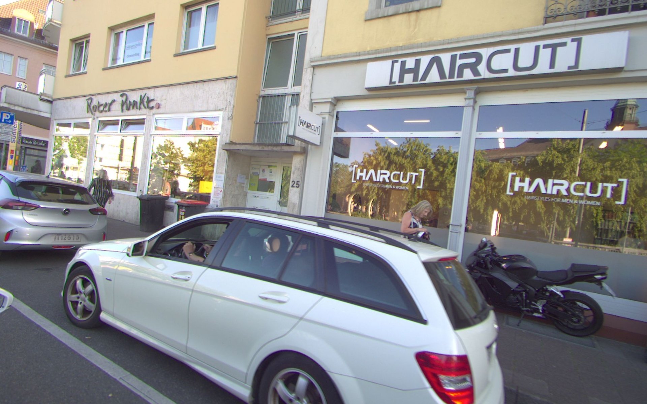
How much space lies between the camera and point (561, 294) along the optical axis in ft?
14.8

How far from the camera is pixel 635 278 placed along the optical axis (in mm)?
4782

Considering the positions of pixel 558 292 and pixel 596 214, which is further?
pixel 596 214

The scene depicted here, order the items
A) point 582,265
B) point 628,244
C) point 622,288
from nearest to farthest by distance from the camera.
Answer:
point 582,265 → point 622,288 → point 628,244

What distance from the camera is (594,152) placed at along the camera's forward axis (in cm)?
895

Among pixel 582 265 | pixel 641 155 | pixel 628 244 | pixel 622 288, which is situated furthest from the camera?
pixel 641 155

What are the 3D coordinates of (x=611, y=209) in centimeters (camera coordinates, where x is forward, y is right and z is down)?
(874, 753, -3)

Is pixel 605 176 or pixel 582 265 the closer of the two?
pixel 582 265

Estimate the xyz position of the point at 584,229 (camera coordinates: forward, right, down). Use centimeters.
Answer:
(902, 705, 48)

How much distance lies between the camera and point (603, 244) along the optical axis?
8.63 m

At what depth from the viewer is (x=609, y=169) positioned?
8.83m

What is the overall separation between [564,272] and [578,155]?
245 inches

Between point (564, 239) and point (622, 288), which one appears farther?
point (564, 239)

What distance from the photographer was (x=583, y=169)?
910cm

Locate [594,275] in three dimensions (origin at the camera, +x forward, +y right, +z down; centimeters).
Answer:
(429, 348, 80)

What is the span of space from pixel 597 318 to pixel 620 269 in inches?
38.1

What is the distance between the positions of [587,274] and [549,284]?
458mm

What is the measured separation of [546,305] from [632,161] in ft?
22.1

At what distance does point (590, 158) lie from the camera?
9067 mm

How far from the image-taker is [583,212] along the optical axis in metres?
9.04

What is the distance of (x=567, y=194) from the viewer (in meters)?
5.23

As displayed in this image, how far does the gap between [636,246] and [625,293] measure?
436cm

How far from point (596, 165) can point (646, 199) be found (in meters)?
1.35
